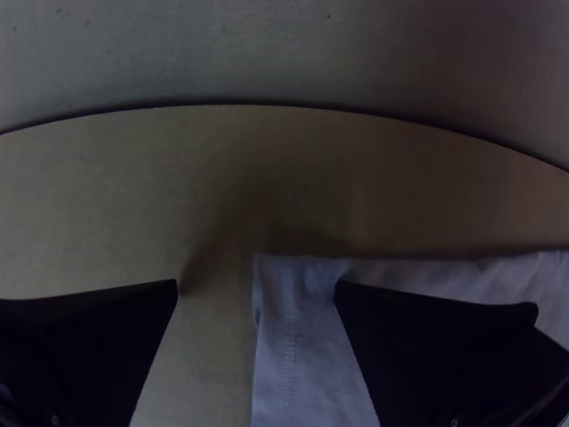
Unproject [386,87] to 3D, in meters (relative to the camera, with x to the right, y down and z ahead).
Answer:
(0.066, -0.079, 0.151)

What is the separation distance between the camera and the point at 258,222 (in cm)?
13.6

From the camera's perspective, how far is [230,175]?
143mm

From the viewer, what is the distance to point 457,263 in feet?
0.440

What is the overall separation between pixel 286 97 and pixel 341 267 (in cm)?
11.2

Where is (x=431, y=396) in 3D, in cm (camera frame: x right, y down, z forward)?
(3.9, 4.5, 5.0)

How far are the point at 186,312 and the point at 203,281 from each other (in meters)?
0.018

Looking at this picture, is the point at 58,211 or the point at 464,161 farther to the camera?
the point at 464,161

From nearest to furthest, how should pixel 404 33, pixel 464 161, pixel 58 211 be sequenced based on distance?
pixel 404 33
pixel 58 211
pixel 464 161

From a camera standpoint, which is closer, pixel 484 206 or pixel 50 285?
pixel 50 285

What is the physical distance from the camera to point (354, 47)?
0.124 m

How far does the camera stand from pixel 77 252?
12.4cm

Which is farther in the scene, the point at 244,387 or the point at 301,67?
the point at 301,67

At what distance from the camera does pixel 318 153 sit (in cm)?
14.9

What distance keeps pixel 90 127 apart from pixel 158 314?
143 mm

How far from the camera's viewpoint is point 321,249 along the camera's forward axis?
0.134 meters

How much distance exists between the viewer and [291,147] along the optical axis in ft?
0.490

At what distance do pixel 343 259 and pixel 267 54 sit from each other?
0.381ft

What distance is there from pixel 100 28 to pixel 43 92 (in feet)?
0.287

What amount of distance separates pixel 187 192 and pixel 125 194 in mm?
39

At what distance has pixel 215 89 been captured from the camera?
159 mm

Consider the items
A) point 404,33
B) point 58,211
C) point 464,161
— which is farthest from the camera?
point 464,161

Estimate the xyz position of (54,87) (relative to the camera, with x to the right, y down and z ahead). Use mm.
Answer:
(-161, -93, 127)
